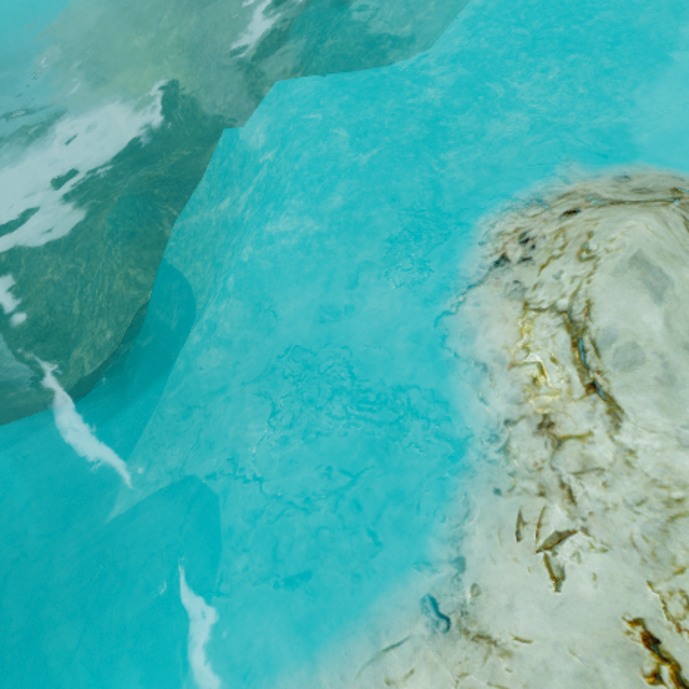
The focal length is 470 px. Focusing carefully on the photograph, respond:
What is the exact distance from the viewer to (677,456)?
3.43 m

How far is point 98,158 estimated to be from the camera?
20.4 meters

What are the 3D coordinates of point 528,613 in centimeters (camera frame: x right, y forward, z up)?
(127, 336, -186)

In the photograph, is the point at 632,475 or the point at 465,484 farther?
the point at 465,484

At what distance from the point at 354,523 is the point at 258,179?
5.76 metres

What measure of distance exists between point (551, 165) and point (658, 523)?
4.05m

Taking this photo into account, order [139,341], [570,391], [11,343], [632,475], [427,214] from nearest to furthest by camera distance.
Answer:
1. [632,475]
2. [570,391]
3. [427,214]
4. [139,341]
5. [11,343]

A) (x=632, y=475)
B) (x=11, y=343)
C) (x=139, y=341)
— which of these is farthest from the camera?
(x=11, y=343)

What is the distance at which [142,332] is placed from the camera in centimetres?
979

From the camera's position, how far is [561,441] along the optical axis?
12.6 feet

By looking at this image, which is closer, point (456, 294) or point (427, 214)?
point (456, 294)

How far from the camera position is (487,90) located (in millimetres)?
6654

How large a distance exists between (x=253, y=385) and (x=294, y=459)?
1408mm

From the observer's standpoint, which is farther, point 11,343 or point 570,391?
point 11,343

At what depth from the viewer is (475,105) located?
260 inches

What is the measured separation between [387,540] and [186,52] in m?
22.3

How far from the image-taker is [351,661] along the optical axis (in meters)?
3.73

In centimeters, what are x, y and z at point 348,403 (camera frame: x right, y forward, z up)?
(4, 499, -62)

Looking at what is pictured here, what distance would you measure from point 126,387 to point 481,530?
752 cm

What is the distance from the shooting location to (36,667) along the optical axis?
4.85 meters

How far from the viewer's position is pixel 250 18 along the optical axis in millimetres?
18727

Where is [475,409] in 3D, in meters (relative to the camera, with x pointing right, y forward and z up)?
(1.21, 4.44, -0.60)

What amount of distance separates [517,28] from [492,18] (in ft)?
1.86
